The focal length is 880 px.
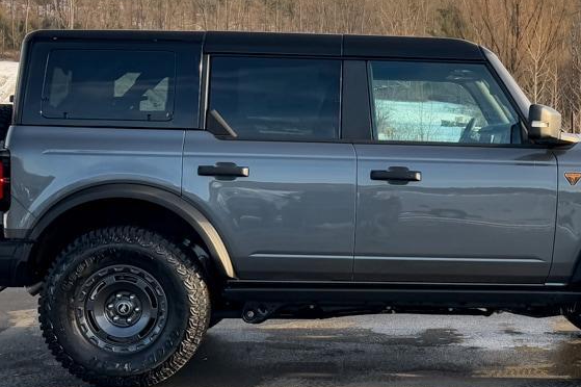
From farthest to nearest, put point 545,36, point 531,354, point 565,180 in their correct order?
1. point 545,36
2. point 531,354
3. point 565,180

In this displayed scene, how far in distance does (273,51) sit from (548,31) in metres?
18.7

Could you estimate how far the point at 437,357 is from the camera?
19.7ft

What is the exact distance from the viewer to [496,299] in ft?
16.8

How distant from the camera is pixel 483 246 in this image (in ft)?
16.7

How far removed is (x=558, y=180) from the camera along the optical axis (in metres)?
5.05

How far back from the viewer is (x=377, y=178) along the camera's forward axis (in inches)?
200

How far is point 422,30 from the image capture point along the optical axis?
42.2 m

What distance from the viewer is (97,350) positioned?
5294 millimetres

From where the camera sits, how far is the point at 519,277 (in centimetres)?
513

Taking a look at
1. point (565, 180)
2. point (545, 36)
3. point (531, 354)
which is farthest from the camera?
point (545, 36)

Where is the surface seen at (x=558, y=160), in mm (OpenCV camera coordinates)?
(1567, -193, 5077)

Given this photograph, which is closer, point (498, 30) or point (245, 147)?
point (245, 147)

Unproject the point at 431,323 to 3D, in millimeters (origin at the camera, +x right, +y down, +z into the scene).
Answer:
(1150, 1054, 7109)

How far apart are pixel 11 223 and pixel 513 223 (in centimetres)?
290

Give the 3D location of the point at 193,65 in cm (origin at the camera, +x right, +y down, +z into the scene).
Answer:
(-57, -76, 533)

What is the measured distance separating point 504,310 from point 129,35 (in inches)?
110

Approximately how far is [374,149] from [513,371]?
69.1 inches

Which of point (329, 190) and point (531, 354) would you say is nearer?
point (329, 190)

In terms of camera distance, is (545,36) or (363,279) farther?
(545,36)

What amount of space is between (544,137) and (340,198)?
1.21m

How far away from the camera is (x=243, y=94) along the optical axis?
5.31m

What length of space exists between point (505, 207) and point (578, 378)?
1281mm
